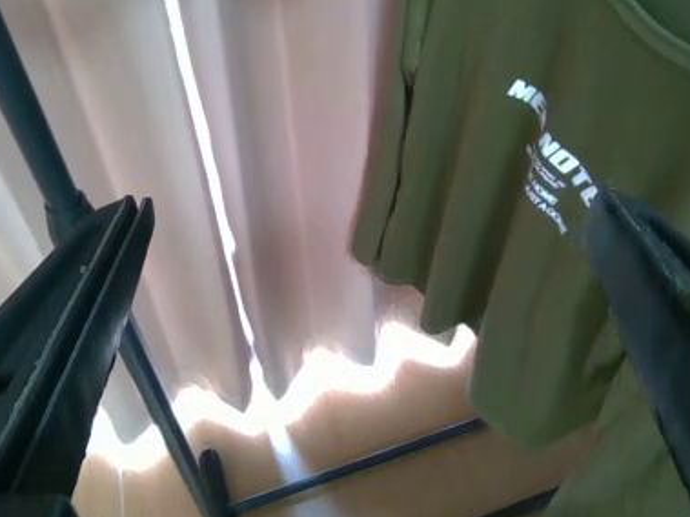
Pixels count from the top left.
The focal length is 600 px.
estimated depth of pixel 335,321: 95.9 cm
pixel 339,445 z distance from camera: 107.4 cm
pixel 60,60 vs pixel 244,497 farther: pixel 244,497
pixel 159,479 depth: 102.9 cm
